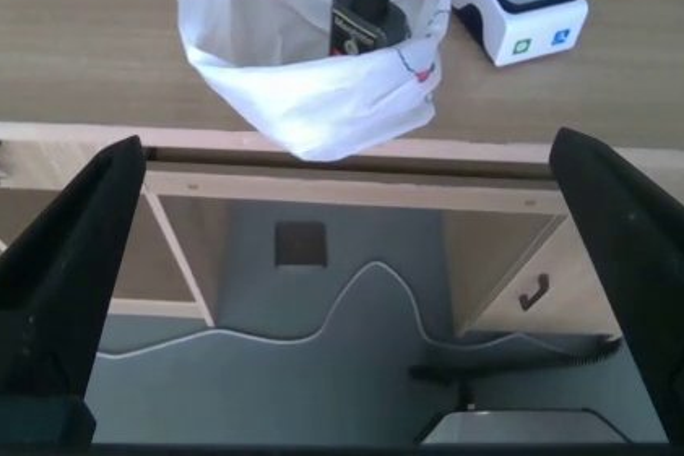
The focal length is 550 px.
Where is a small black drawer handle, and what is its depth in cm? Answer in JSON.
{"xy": [528, 301], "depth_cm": 84.0}
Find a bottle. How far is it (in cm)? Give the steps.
Position in the image: (369, 20)
Endpoints: (332, 8), (400, 8)
Size in pixels = 400 - 332 = 68 px
Real size ~ 5.6 cm
Depth = focal length * real size / size in pixels = 550 * 5.6 / 68 = 45.3 cm
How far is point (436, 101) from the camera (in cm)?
52.3
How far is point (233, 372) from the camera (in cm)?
107.8
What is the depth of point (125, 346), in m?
1.102
